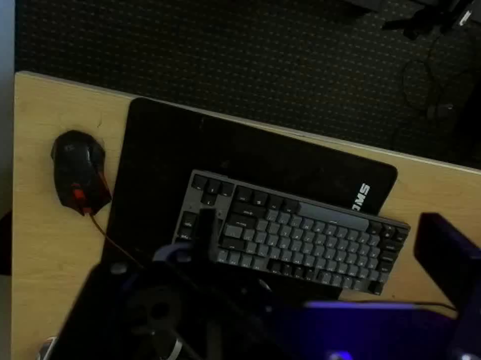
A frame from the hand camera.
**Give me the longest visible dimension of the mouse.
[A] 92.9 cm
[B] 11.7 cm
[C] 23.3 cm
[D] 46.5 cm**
B

